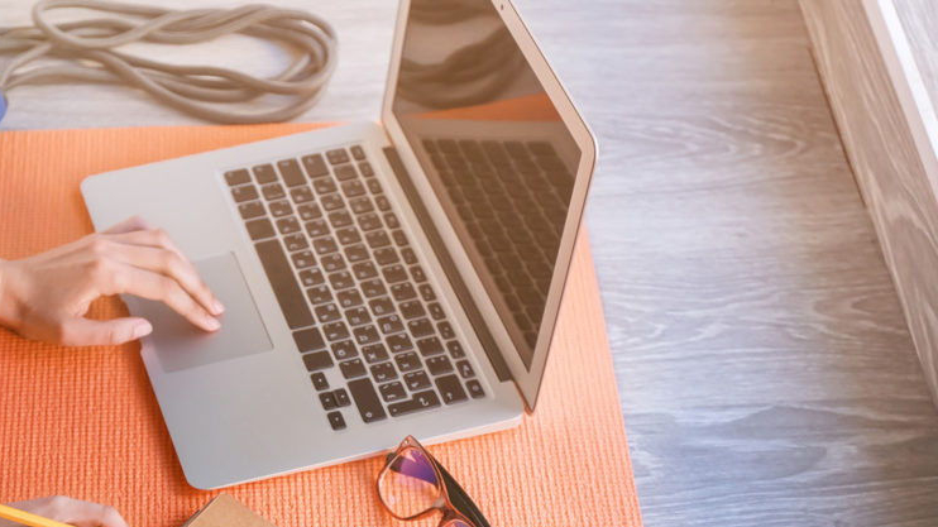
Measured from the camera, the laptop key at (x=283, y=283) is 122 centimeters away.
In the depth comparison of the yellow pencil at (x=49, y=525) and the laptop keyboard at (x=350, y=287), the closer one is the yellow pencil.
